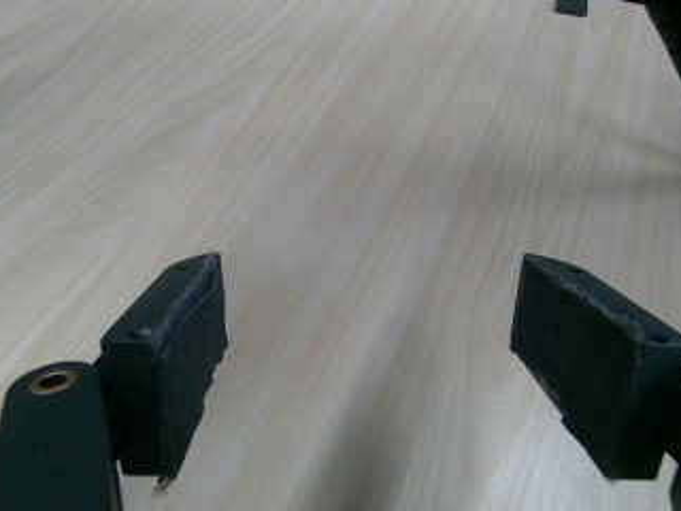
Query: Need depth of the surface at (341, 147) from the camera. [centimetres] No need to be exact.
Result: 23
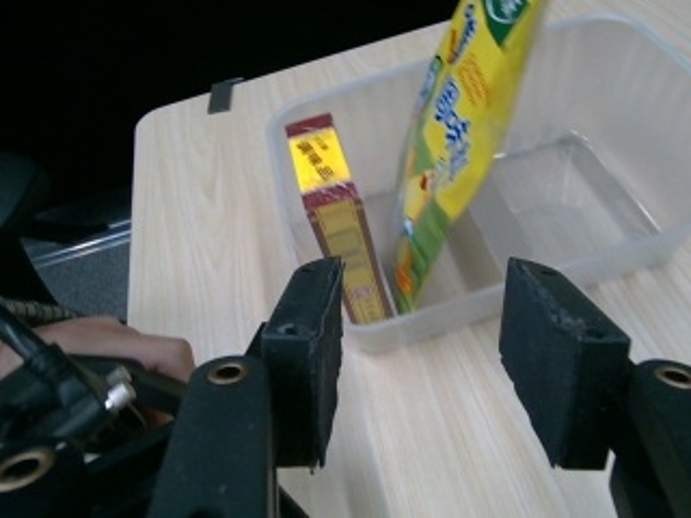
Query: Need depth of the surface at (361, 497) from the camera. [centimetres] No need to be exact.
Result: 24
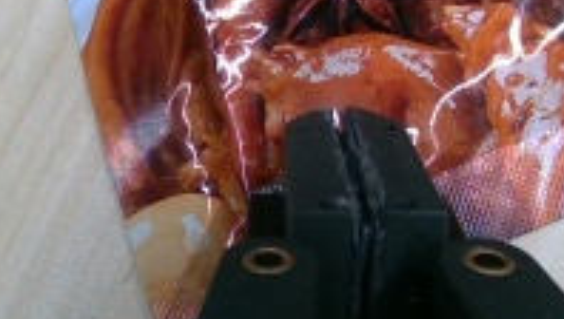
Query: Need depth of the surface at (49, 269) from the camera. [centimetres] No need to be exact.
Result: 11
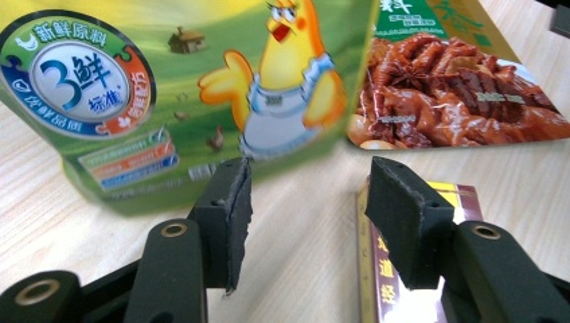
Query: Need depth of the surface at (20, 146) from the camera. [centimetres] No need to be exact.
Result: 17
